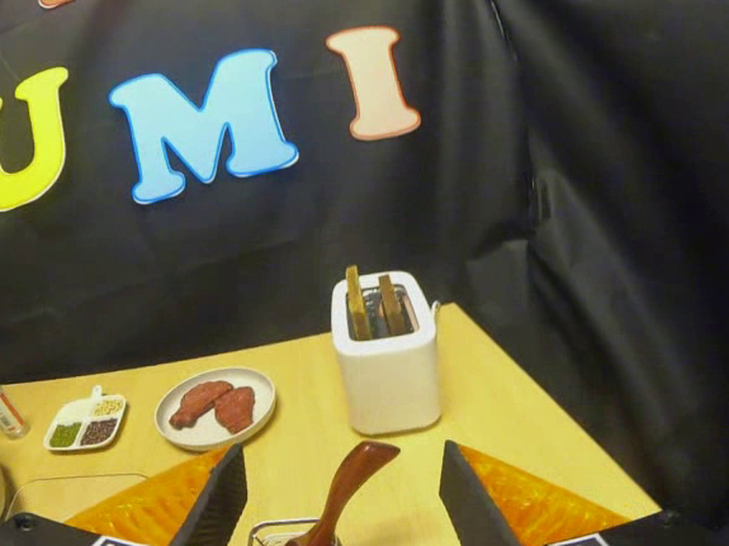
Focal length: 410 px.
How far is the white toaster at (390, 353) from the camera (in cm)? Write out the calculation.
True size: about 11.6 cm
Endpoints: (338, 355), (437, 352)
Size in the image = sqrt((437 - 338)^2 + (355 - 352)^2) = 99 px
Distance = focal length * true size / size in the image = 410 * 11.6 / 99 = 48.0 cm
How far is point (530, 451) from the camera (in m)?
0.419
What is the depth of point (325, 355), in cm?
75.2
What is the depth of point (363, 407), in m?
0.496
